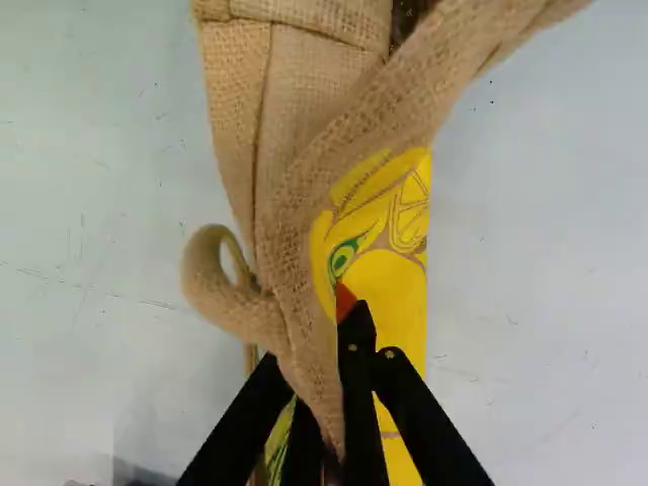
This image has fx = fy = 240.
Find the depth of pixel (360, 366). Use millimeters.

Maybe 118 millimeters.

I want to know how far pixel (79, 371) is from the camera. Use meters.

Its depth is about 0.375 meters.

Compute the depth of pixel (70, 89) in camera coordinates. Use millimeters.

Pixel (70, 89) sits about 288 millimeters away.

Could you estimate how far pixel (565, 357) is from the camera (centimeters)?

37.3 centimeters, roughly.

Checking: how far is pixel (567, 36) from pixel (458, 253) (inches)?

11.4 inches

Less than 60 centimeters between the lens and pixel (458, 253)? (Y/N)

Y

